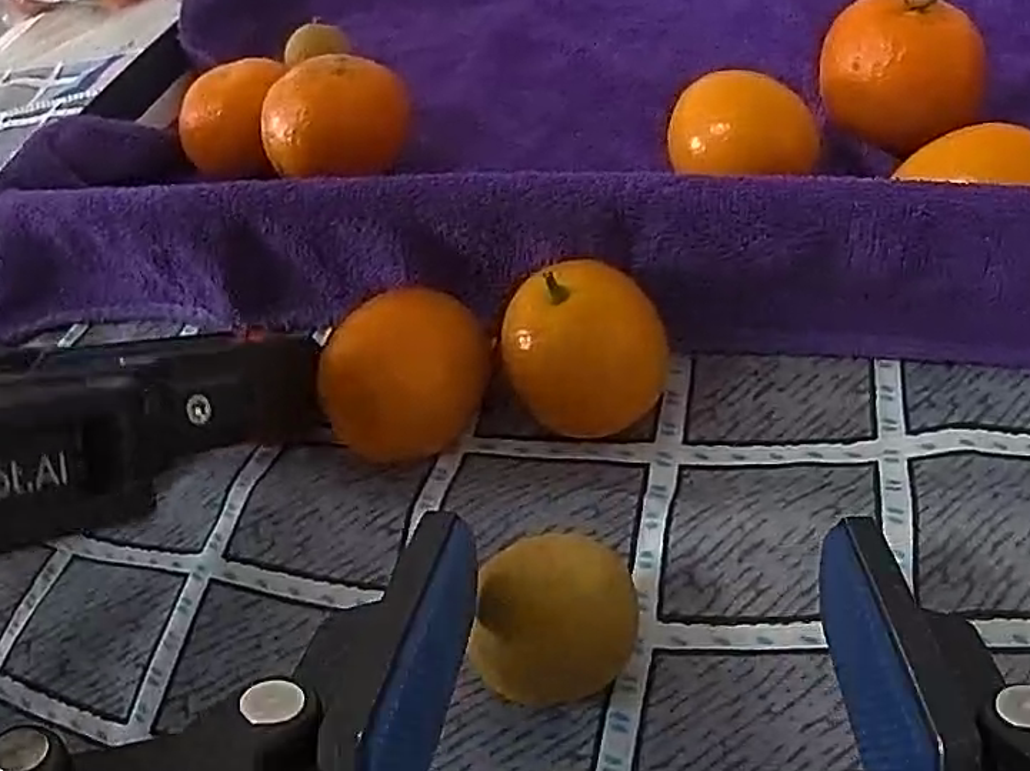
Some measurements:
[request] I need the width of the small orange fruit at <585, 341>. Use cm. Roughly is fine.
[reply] The small orange fruit at <585, 341>: about 3 cm.
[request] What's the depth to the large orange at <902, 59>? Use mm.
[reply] Approximately 194 mm.
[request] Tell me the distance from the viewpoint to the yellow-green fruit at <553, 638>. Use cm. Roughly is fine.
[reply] Roughly 12 cm.
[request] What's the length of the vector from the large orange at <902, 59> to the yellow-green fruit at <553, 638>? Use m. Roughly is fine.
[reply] 0.15 m or so.
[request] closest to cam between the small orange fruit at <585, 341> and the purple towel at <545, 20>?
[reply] The small orange fruit is nearer.
